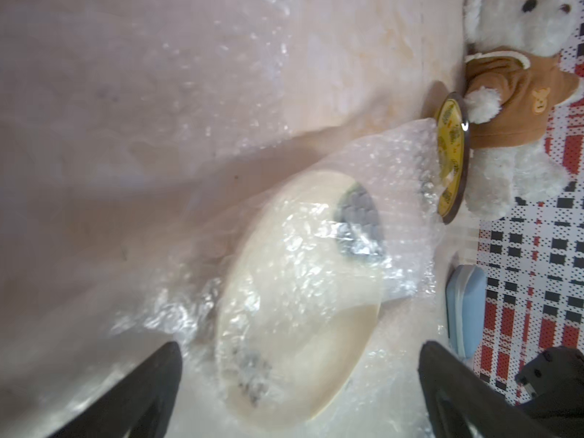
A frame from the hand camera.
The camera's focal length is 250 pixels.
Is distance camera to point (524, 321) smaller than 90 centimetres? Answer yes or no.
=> yes
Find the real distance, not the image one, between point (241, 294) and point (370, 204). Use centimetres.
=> 11
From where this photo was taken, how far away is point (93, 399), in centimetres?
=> 10
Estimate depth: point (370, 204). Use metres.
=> 0.18
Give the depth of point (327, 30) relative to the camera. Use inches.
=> 6
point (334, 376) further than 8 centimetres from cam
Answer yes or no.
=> yes
